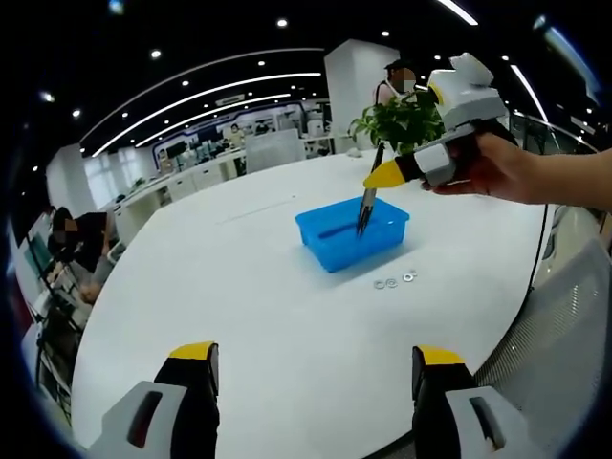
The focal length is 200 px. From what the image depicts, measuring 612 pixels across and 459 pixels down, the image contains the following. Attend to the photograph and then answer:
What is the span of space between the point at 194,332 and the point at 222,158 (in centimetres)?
265.4

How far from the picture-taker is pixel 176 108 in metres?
3.147

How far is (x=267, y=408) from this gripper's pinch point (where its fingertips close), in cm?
12.3

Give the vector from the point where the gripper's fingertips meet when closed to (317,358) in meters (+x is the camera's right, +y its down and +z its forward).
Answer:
(-0.002, 0.064, 0.081)

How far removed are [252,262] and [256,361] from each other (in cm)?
19.4

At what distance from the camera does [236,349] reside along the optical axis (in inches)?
8.36

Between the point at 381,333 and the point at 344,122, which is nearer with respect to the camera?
the point at 381,333

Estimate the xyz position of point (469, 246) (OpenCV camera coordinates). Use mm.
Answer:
(292, 1, 306)

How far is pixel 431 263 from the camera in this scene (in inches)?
11.36

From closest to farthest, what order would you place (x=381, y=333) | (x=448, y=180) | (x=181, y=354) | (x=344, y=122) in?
(x=181, y=354), (x=448, y=180), (x=381, y=333), (x=344, y=122)

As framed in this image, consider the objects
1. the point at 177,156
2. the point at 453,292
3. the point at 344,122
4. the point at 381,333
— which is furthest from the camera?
the point at 177,156

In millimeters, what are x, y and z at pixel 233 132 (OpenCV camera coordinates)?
(-2052, -2820, 4153)

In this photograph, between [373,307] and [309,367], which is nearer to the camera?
[309,367]

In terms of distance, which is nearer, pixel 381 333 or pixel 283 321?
pixel 381 333

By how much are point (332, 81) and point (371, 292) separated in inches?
138.18

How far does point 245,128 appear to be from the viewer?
13.867ft

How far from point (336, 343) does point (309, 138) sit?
294.6 centimetres

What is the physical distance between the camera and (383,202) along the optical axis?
36.9cm

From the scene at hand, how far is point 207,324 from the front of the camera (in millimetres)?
246

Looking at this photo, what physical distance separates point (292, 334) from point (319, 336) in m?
0.034

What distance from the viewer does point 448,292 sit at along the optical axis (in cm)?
23.6

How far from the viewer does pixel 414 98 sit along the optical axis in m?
0.517

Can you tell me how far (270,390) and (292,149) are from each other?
1588 millimetres

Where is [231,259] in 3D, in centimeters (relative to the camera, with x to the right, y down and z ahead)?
(-16.6, 2.7, 37.2)

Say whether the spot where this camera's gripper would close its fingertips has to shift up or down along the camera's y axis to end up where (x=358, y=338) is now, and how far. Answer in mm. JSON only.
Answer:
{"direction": "down", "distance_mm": 48}

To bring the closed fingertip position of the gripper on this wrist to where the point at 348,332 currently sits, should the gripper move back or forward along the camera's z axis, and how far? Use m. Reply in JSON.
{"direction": "forward", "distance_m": 0.104}

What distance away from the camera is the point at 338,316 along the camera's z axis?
0.784 feet
